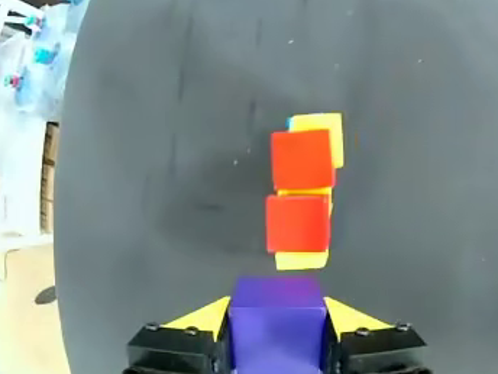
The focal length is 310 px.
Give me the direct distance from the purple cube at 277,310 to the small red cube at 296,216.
Approximately 7.2 centimetres.
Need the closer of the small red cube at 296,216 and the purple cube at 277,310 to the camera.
The closer one is the purple cube.
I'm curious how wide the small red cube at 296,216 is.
Looks like 3.2 centimetres.
